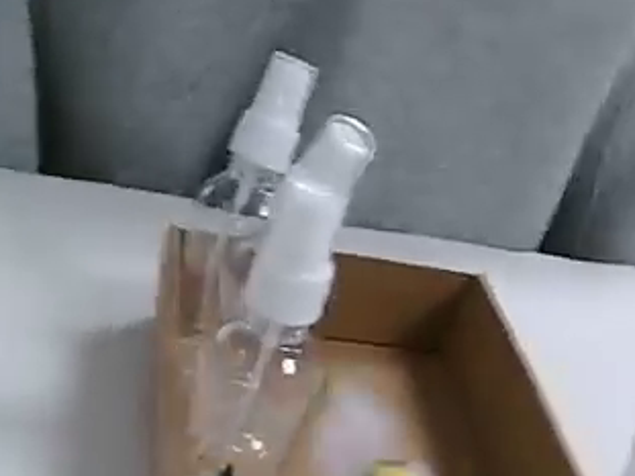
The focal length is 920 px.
From where the camera stands, is the spot at 611,372 or the spot at 68,344 closer?

spot at 68,344

The spot at 68,344 and the box located at 472,399: distance, in millimetres? Number only.

181

Give the depth of the box located at 472,399 relative to the camera. Use millimetres. Number only.

412

